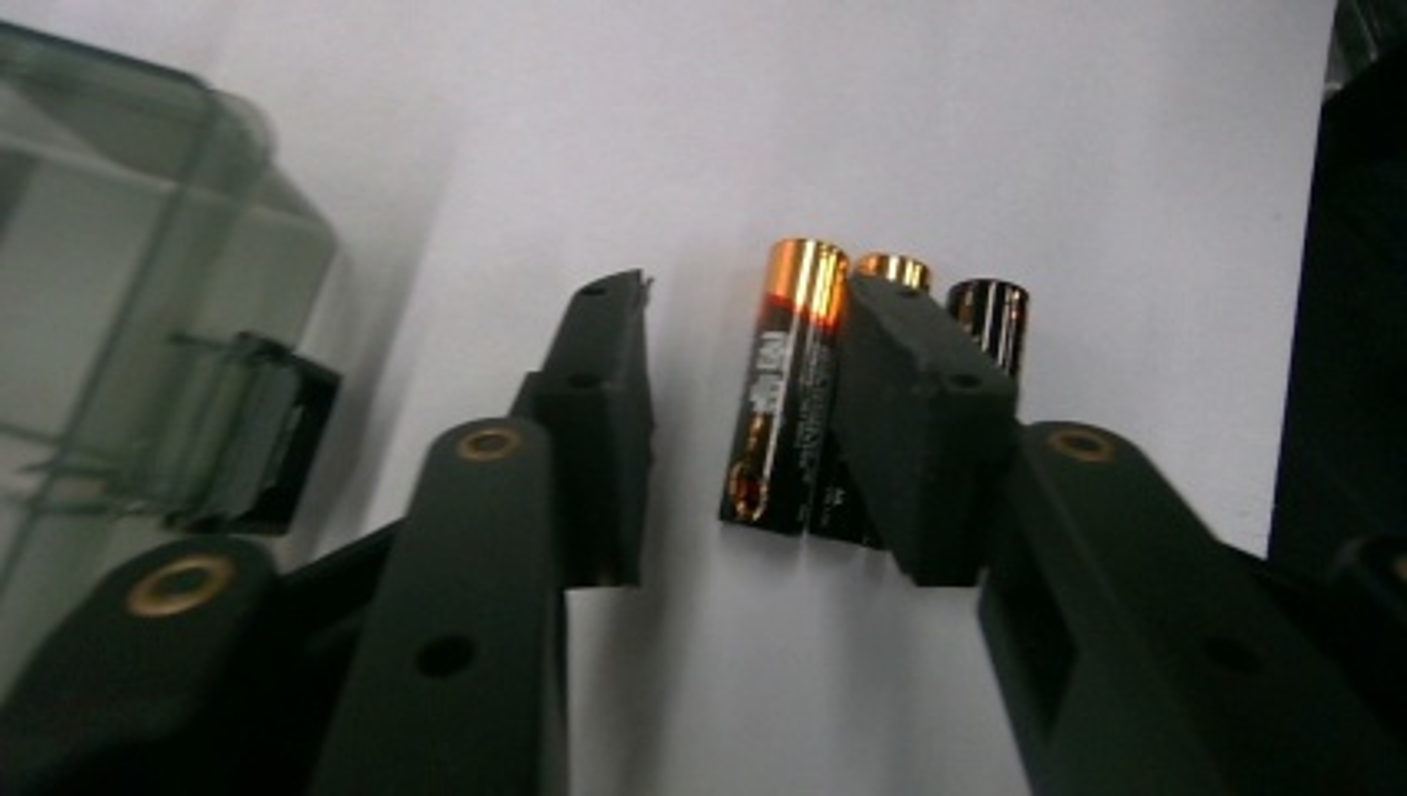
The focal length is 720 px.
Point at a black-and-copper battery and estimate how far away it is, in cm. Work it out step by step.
Pixel: (768, 482)
Opposite edges: (761, 525), (819, 239)
Size in pixels = √((819 - 761)² + (525 - 239)²) = 292 px
Real size ≈ 4.9 cm
Distance from the camera = focal length · real size / size in pixels = 720 · 4.9 / 292 = 12.1 cm
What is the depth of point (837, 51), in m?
0.144
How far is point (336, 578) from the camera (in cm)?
7.1
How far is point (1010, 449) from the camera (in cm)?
8.0
